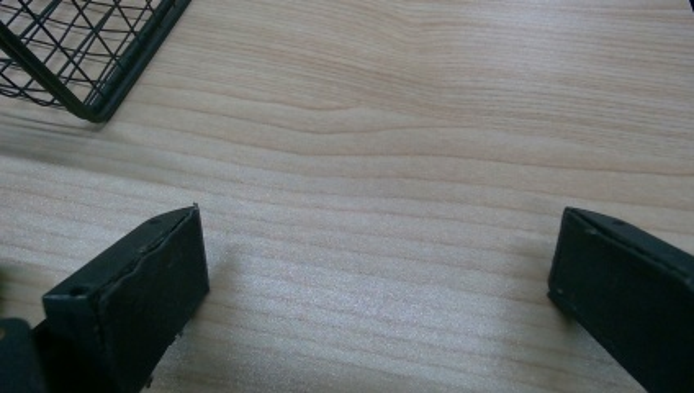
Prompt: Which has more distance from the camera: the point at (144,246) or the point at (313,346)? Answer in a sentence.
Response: Ranking the point at (313,346) and the point at (144,246) by depth, the farther comes out as the point at (313,346).

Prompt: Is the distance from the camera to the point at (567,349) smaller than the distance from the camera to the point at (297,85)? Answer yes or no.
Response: Yes.

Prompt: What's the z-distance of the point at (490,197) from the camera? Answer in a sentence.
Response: In this image, the depth of the point at (490,197) is roughly 10.7 cm.

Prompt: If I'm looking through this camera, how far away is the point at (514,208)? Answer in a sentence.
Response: The distance between the lens and the point at (514,208) is 10.6 cm.

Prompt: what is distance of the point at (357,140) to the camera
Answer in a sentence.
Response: The estimated depth of the point at (357,140) from the camera is 11.7 cm.

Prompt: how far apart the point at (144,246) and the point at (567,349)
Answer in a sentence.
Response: A string stretched from the point at (144,246) to the point at (567,349) would measure 9.9 cm.

